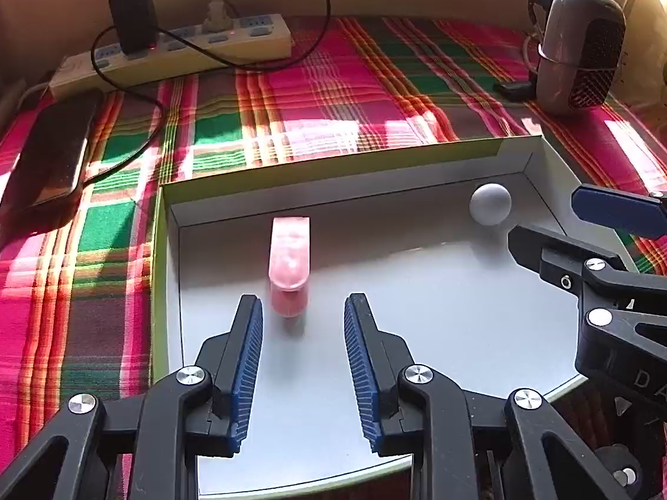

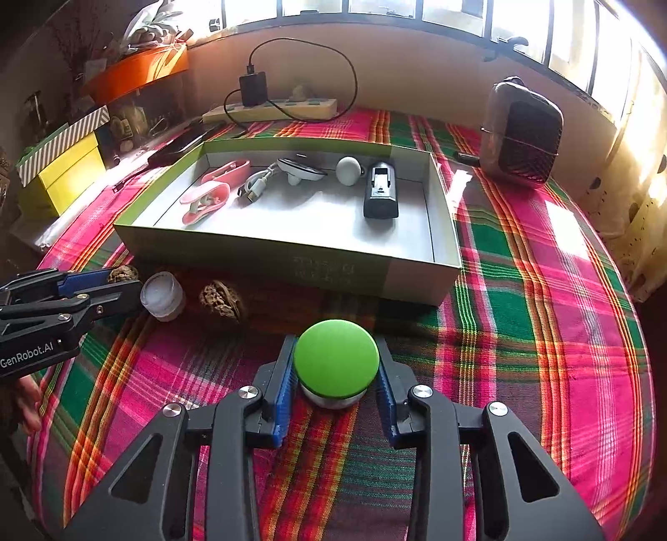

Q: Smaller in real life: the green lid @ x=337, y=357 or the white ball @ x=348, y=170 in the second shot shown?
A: The white ball.
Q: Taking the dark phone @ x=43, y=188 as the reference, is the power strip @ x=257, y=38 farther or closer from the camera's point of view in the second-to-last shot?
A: Farther.
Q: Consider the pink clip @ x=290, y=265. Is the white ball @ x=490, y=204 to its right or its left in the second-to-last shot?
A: Right.
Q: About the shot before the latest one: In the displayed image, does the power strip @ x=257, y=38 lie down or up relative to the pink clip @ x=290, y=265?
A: Up.
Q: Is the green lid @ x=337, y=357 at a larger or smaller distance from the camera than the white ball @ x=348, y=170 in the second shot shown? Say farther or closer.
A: Closer.
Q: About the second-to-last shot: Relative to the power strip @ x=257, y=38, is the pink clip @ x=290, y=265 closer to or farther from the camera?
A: Closer.
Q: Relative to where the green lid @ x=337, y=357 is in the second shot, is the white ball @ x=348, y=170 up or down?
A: Up.
